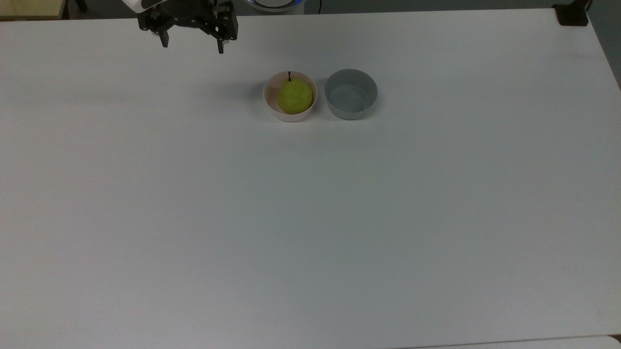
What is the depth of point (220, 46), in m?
0.72
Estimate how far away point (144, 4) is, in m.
0.54
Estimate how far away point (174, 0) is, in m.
0.58
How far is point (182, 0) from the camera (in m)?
0.58
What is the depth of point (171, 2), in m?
0.59
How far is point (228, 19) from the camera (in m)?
0.65
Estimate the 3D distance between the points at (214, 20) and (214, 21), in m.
0.002
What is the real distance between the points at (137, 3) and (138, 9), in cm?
1.0
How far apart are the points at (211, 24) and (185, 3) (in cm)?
9.3
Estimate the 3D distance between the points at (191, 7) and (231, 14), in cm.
7.3
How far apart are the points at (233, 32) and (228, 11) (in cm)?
3.9
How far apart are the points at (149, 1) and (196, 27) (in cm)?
12.2
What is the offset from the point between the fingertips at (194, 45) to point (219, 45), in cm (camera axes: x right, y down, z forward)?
4.7, 0.7, -2.1
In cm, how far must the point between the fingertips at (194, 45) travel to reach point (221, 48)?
5.2
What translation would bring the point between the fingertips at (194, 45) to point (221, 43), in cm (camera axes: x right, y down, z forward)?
5.2, 0.3, -2.2
